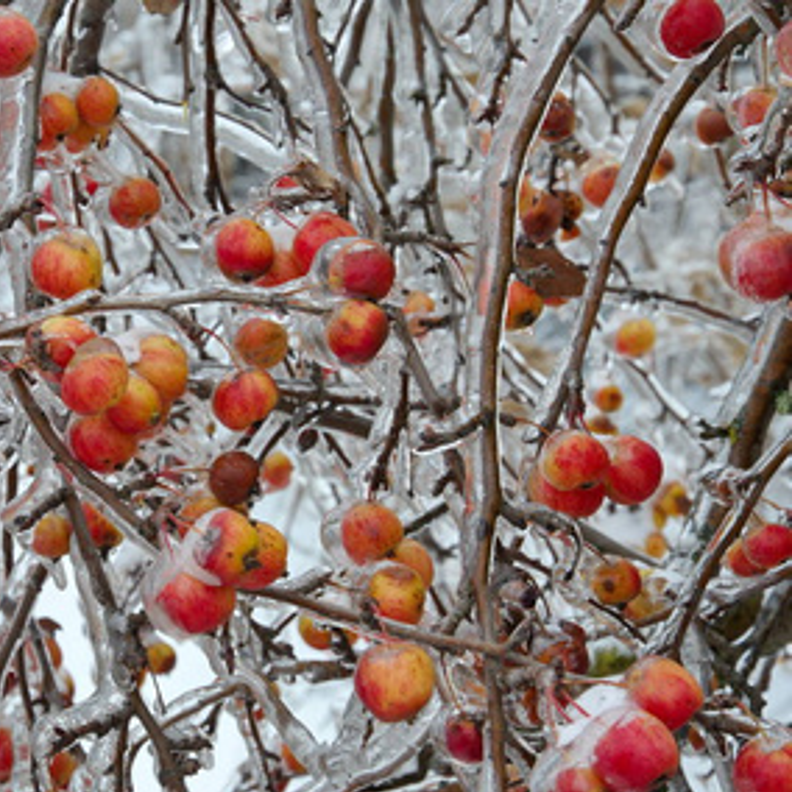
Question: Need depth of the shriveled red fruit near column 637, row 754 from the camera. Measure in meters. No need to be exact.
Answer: Estimated at 0.62 m.

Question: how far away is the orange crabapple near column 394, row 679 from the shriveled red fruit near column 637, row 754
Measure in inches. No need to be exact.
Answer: That's roughly 3 in.

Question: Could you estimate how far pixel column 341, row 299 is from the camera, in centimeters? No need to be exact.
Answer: It's roughly 70 cm from the lens.

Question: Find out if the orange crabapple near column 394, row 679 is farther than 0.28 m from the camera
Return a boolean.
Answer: True

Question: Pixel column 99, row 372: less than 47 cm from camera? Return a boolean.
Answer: False

